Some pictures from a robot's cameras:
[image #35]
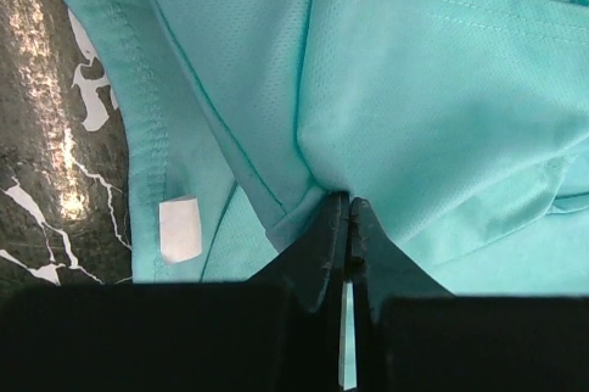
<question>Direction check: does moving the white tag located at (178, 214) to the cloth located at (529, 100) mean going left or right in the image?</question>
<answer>Right</answer>
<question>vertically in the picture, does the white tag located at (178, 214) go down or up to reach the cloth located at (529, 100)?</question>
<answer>Up</answer>
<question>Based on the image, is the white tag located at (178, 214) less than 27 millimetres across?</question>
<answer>Yes</answer>
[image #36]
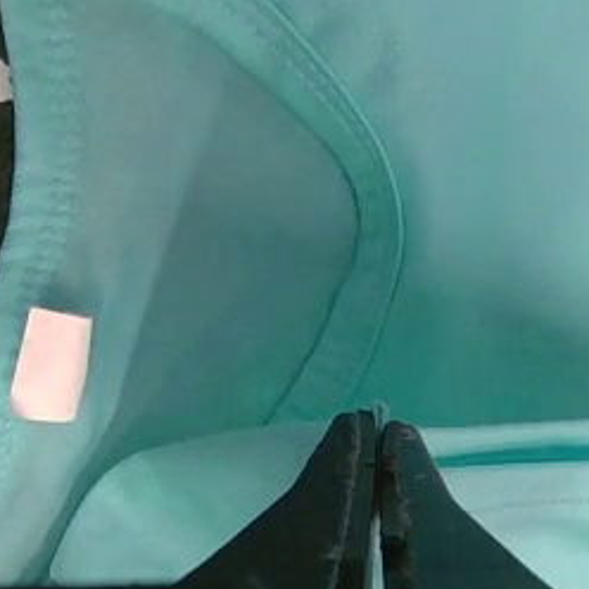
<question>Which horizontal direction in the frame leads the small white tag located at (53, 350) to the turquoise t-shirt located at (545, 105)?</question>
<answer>Right</answer>
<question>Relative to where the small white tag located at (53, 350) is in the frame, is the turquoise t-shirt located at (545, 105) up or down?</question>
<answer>Up</answer>
